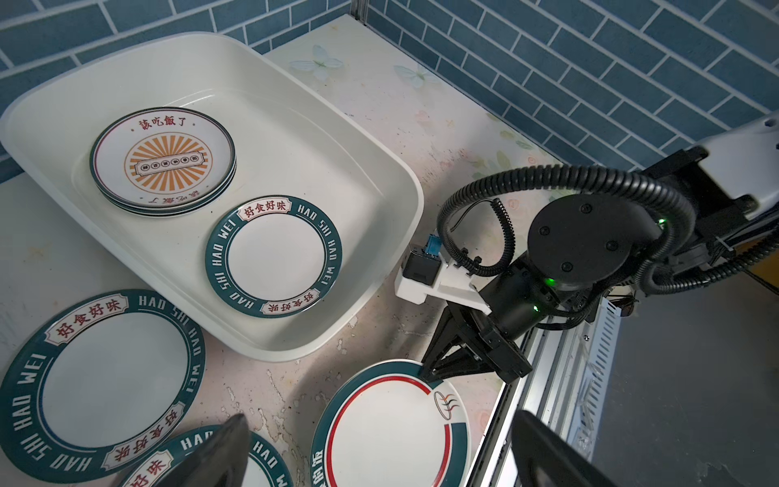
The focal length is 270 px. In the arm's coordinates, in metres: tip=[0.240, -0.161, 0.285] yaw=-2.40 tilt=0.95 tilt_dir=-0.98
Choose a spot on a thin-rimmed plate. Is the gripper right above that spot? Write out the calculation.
Thin-rimmed plate: pixel (274, 254)
Where the gripper would land: (334, 419)
Error right in the picture ≈ -0.094 m
Error up in the picture ≈ 0.195 m
Picture right, in the arm's axes = (cos(yaw), sin(yaw)) = (cos(-2.40), sin(-2.40)) = (-0.737, -0.675)
Picture up, in the arm's axes = (-sin(yaw), cos(yaw)) = (0.675, -0.737)
Move = error right × picture right + error up × picture up = -0.094 × (-0.737, -0.675) + 0.195 × (0.675, -0.737) = (0.201, -0.080) m
Target = tip + move = (0.240, -0.161) + (0.201, -0.080) = (0.441, -0.241) m
Distance to move = √(0.201² + (-0.080)²) = 0.216 m
Lined up (within 0.02 m)? 0.216 ≥ 0.02, so no
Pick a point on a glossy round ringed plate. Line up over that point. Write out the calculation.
Glossy round ringed plate: pixel (390, 437)
Where the gripper would land: (334, 419)
Error right in the picture ≈ 0.066 m
Error up in the picture ≈ -0.017 m
Picture right, in the arm's axes = (cos(yaw), sin(yaw)) = (cos(-2.40), sin(-2.40)) = (-0.737, -0.675)
Picture up, in the arm's axes = (-sin(yaw), cos(yaw)) = (0.675, -0.737)
Move = error right × picture right + error up × picture up = 0.066 × (-0.737, -0.675) + (-0.017) × (0.675, -0.737) = (-0.060, -0.032) m
Target = tip + move = (0.240, -0.161) + (-0.060, -0.032) = (0.180, -0.193) m
Distance to move = √((-0.060)² + (-0.032)²) = 0.068 m
Lined up to begin with (within 0.02 m)? 0.068 ≥ 0.02, so no
